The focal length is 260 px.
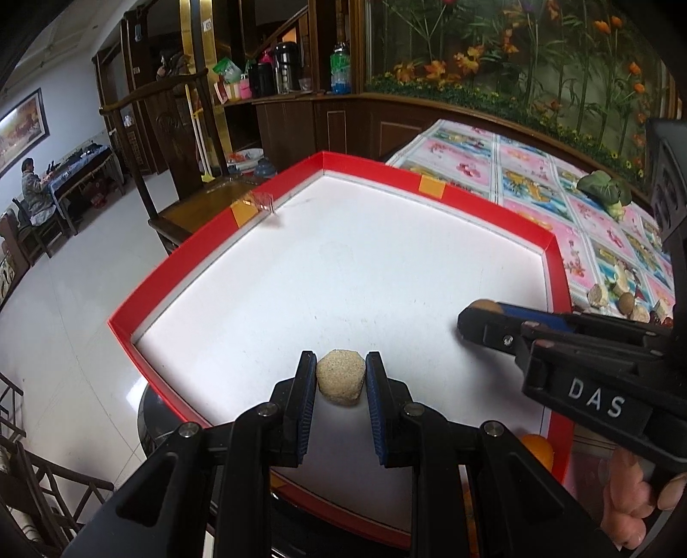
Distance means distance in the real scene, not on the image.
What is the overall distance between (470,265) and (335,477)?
0.175 meters

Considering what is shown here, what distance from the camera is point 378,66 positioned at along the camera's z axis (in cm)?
104.7

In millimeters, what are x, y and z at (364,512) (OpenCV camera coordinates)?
(11, 100, 88)

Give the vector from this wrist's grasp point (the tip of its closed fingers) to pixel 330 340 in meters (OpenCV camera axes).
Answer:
(-0.005, -0.007, 0.017)

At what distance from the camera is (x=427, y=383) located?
130 mm

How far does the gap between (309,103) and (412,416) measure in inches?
58.88

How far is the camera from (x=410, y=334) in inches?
5.93

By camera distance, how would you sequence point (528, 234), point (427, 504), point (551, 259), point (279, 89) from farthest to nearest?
point (279, 89)
point (528, 234)
point (551, 259)
point (427, 504)

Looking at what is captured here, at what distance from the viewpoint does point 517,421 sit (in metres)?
0.112

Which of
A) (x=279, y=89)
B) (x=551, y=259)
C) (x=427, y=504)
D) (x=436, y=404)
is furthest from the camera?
(x=279, y=89)

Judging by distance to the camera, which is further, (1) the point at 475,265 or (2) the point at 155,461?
(1) the point at 475,265

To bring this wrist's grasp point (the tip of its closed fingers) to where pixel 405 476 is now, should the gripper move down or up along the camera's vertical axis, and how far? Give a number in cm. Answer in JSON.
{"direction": "down", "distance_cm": 5.3}

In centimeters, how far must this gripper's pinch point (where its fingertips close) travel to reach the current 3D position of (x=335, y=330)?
2.4

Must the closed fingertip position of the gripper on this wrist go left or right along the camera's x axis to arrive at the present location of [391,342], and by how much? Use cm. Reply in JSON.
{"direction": "right", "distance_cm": 2.9}

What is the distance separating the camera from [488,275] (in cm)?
18.5

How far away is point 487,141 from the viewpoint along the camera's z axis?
1.518 ft

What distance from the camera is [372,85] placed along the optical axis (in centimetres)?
112.4

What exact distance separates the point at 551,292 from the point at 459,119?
4.073 ft

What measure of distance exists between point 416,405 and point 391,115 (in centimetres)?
145.8

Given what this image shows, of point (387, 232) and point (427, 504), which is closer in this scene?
point (427, 504)

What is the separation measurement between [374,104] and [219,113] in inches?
46.42

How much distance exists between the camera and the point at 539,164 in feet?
1.340

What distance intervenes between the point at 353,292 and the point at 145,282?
13.8 cm

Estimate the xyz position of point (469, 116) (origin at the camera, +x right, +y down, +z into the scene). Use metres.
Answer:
(0.622, -0.838, 0.958)

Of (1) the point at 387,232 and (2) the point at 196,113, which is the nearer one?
(1) the point at 387,232

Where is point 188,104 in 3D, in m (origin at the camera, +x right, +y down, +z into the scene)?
(-1.036, -1.263, 1.243)

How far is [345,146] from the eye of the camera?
137.6 cm
